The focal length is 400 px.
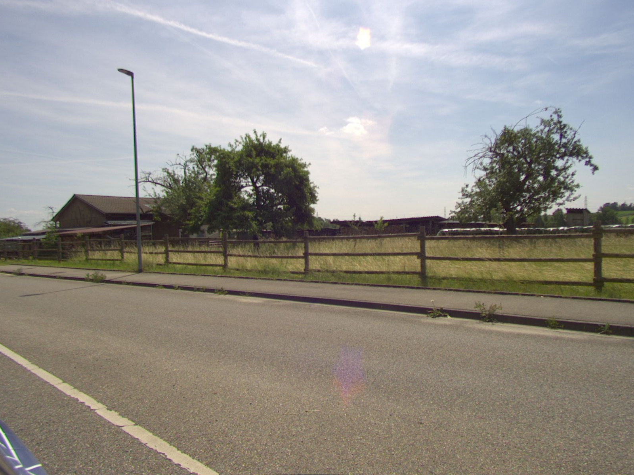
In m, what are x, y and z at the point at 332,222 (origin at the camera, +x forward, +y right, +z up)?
(40.54, 1.56, 1.50)

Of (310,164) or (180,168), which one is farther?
(180,168)

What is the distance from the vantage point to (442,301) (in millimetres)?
8078

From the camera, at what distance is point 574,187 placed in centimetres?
2305

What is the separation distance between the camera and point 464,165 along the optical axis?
89.9 ft

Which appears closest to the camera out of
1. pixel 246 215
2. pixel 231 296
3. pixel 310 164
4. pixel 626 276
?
pixel 626 276

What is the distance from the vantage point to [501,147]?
995 inches

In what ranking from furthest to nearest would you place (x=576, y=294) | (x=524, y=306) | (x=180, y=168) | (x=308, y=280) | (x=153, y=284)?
(x=180, y=168) > (x=153, y=284) > (x=308, y=280) > (x=576, y=294) > (x=524, y=306)

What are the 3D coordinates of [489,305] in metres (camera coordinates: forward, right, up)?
(7.34, 3.18, -1.23)

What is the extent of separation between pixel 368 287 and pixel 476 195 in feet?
66.4

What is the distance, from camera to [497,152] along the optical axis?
962 inches

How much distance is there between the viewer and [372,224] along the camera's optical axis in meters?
38.1

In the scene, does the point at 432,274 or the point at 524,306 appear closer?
the point at 524,306

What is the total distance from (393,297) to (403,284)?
159 cm

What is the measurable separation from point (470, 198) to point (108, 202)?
127ft

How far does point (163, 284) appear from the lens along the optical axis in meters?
13.0

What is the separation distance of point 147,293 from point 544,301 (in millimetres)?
10170

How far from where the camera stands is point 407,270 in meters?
10.7

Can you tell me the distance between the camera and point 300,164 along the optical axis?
26386mm

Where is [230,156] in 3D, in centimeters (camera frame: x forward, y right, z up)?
(2560, -564, 513)

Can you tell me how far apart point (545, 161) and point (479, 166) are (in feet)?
11.8

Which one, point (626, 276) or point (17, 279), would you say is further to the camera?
point (17, 279)

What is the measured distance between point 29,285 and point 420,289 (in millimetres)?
14022
